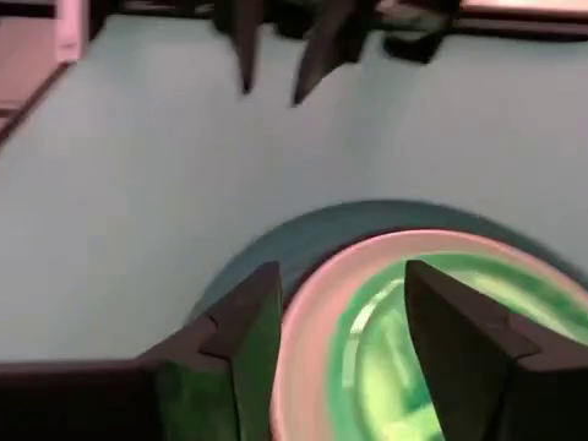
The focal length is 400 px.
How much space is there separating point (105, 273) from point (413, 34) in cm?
24.5

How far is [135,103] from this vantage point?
396 millimetres

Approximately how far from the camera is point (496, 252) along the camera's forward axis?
0.234 metres

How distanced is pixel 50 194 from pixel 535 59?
1.795ft

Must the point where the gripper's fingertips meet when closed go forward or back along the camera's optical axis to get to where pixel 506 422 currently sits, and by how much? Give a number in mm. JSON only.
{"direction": "back", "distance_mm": 46}

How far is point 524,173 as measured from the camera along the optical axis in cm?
34.0

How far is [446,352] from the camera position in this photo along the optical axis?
82mm

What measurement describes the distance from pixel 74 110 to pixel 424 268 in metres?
0.395

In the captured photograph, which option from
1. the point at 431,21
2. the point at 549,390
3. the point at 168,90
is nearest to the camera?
the point at 549,390

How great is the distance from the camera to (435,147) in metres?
0.360

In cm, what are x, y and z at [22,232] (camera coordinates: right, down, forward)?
(-19.4, 0.8, 28.6)

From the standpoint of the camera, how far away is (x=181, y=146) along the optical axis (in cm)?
35.3

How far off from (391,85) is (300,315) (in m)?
0.317

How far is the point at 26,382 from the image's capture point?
34mm

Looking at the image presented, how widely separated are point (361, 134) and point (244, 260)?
200mm

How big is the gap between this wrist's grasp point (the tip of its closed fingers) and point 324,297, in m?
0.107

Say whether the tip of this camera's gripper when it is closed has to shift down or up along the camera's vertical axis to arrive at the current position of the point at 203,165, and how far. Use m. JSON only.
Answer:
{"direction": "up", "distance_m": 0.065}

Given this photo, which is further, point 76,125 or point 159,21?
point 159,21

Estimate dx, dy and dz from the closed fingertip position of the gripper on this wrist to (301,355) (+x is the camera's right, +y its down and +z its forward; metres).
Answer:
(-0.009, 0.048, 0.088)

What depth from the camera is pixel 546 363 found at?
0.058 m

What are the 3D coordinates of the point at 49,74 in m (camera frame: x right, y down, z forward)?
(-0.264, -0.158, 0.431)

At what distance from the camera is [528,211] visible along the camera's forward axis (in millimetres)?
310

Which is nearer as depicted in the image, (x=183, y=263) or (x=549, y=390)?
(x=549, y=390)

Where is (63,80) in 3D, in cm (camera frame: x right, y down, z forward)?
(-24.5, -14.9, 42.3)

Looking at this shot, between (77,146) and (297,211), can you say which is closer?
(297,211)

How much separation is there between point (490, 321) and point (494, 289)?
0.174 m

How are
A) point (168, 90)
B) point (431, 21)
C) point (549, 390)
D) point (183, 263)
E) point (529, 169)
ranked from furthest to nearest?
point (168, 90), point (529, 169), point (183, 263), point (431, 21), point (549, 390)
